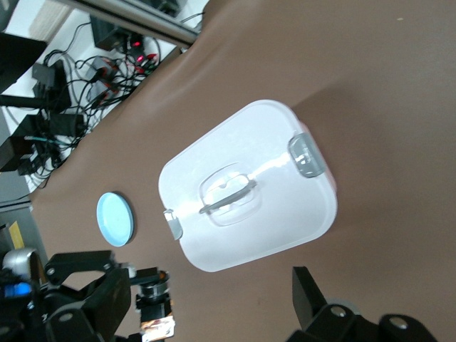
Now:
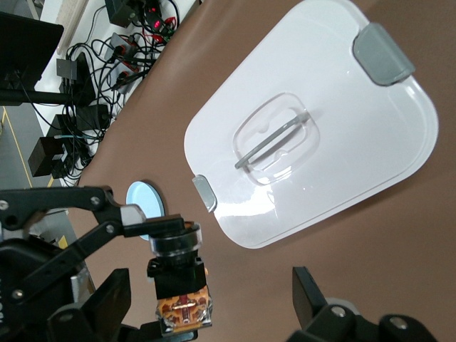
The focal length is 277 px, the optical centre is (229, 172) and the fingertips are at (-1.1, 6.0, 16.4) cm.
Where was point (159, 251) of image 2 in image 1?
[143, 293]
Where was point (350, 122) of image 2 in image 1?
[282, 195]
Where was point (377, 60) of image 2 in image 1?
[302, 160]
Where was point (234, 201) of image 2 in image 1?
[196, 235]
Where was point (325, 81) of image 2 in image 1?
[269, 163]
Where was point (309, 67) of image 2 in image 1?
[258, 150]
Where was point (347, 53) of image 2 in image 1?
[284, 148]
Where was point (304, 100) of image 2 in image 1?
[253, 172]
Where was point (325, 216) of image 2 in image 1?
[262, 255]
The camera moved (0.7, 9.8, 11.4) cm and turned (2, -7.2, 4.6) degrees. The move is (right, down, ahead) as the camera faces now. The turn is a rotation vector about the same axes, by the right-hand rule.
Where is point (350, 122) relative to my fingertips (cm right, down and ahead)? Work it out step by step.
Same point in image 1: (282, 195)
Lens distortion: small
With the camera's turn undone = (282, 195) rotated by (-2, 7.2, -4.6) degrees = (322, 200)
Disparity in y = 200 - 122 = 78 px
Pixels from centre = 200 - 172 = 28 px
Depth = (focal length × move down - pixels from centre × move ahead) / disparity = (277 × 9.8 - 28 × 11.4) / 78 = (2714.6 - 319.2) / 78 = 2395.4 / 78 = 30.7 cm
Right of the camera = (x - centre x) × depth / focal length = (350 - 229) × 30.7 / 277 = 13.4 cm
Down from the camera = (y - centre y) × depth / focal length = (122 - 172) × 30.7 / 277 = -5.5 cm
From the fingertips = (right, down, depth) - fingertips = (13.4, -5.5, 30.7) - (-1.1, 6.0, 16.4) = (14.5, -11.5, 14.3) cm
Between the fingers? no
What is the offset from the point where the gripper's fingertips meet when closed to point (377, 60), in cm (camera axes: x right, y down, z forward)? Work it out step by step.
Same point in image 1: (302, 160)
Lens distortion: small
With the camera's turn undone = (302, 160) rotated by (-2, 7.2, -4.6) degrees = (340, 162)
Disparity in y = 162 - 60 = 102 px
Pixels from centre = 162 - 172 = -10 px
Depth = (focal length × move down - pixels from centre × move ahead) / disparity = (277 × 9.8 - (-10) × 11.4) / 102 = (2714.6 - (-114)) / 102 = 2828.6 / 102 = 27.7 cm
Right of the camera ≈ 15.1 cm
Down from the camera ≈ -11.3 cm
From the fingertips = (right, down, depth) - fingertips = (15.1, -11.3, 27.7) - (-1.1, 6.0, 16.4) = (16.2, -17.3, 11.3) cm
Between the fingers? no
